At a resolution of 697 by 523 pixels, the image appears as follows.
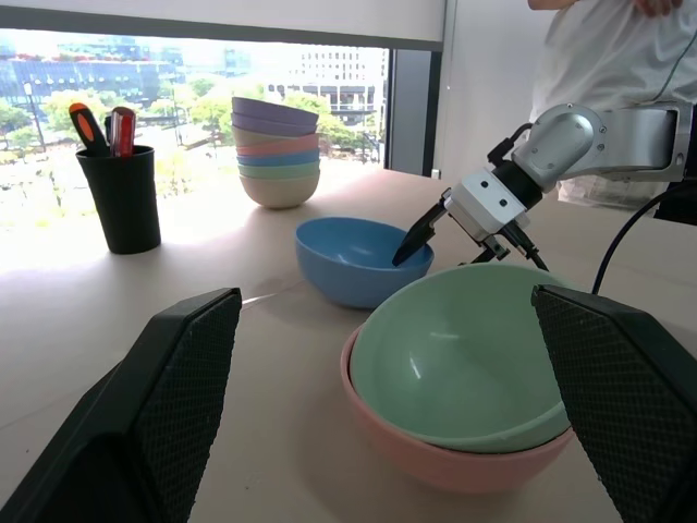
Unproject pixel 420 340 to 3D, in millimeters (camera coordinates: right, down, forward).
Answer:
(47, 49, 288)

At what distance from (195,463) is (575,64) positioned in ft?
3.557

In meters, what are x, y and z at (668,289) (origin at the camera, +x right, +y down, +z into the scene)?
(0.320, 0.023, 0.438)

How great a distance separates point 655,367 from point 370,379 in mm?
200

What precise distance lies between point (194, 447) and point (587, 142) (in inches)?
13.55

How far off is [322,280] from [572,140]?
0.223 m

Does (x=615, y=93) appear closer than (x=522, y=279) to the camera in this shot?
No

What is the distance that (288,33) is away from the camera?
2.864 feet

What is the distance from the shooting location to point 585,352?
8.1 centimetres

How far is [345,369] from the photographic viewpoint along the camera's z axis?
241mm

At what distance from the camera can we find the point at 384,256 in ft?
1.458

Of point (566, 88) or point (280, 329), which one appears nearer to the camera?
point (280, 329)

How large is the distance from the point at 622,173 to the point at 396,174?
557 millimetres

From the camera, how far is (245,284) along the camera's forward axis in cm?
44.5

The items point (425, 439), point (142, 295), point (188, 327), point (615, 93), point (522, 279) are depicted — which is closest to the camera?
point (188, 327)

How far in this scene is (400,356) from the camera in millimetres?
280

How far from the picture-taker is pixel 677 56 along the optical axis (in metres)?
0.875

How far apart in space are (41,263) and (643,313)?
22.67 inches

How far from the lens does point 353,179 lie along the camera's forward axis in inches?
32.90

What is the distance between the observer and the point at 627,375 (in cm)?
6.9

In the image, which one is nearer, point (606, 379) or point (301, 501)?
point (606, 379)

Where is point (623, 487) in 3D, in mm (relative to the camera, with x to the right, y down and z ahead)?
(44, 36, 70)

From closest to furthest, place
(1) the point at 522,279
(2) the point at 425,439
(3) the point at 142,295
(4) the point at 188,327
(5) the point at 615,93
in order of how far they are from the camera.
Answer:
1. (4) the point at 188,327
2. (2) the point at 425,439
3. (1) the point at 522,279
4. (3) the point at 142,295
5. (5) the point at 615,93
